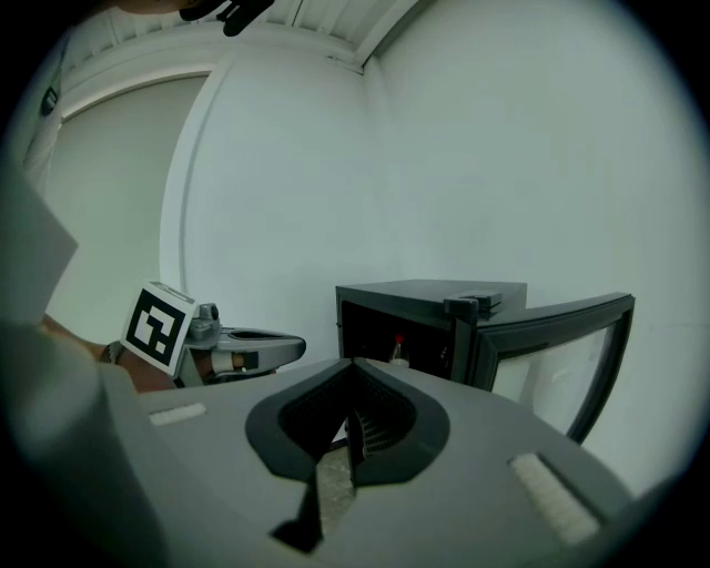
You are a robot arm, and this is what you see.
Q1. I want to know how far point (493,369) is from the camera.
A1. 10 cm

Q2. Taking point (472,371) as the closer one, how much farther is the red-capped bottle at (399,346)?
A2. 35 cm

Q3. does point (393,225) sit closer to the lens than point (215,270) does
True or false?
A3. false

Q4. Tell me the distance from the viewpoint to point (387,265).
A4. 85 cm

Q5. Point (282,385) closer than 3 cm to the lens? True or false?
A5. false

